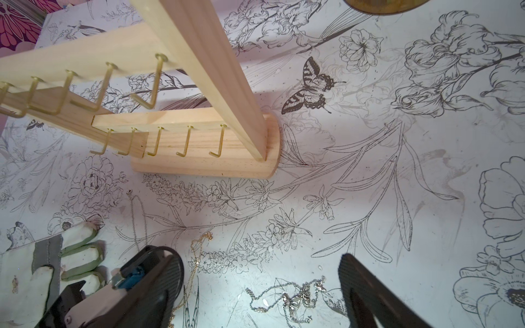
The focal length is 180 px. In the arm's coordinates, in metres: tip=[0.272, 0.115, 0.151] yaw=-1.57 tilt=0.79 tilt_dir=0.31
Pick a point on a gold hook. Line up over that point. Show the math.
Gold hook: at (161, 57)
Going straight down, the gripper lands at: (292, 238)
Offset right in the picture ~ -0.050 m
Offset up in the picture ~ 0.105 m
Picture right, in the arm's axes = (cos(yaw), sin(yaw)) = (cos(-1.57), sin(-1.57)) = (0.001, -1.000)
Picture up, in the arm's axes = (-sin(yaw), cos(yaw)) = (1.000, 0.001)
Move = offset right * picture right + offset up * picture up = -0.050 * (0.001, -1.000) + 0.105 * (1.000, 0.001) = (0.105, 0.050) m
New position = tip + move = (0.272, 0.115) + (0.105, 0.050) = (0.377, 0.165) m
Length of the move = sqrt(0.105**2 + 0.050**2) = 0.116 m
Lined up already (within 0.02 m)? 0.116 >= 0.02, so no
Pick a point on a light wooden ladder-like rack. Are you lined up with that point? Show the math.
Light wooden ladder-like rack: at (179, 38)
Going straight down, the gripper lands at: (292, 238)
Offset right in the picture ~ -0.024 m
Offset up in the picture ~ 0.095 m
Picture right, in the arm's axes = (cos(yaw), sin(yaw)) = (cos(-1.57), sin(-1.57)) = (0.001, -1.000)
Picture up, in the arm's axes = (-sin(yaw), cos(yaw)) = (1.000, 0.001)
Move = offset right * picture right + offset up * picture up = -0.024 * (0.001, -1.000) + 0.095 * (1.000, 0.001) = (0.095, 0.024) m
New position = tip + move = (0.272, 0.115) + (0.095, 0.024) = (0.367, 0.139) m
Length of the move = sqrt(0.095**2 + 0.024**2) = 0.098 m
Lined up (within 0.02 m)? 0.098 >= 0.02, so no
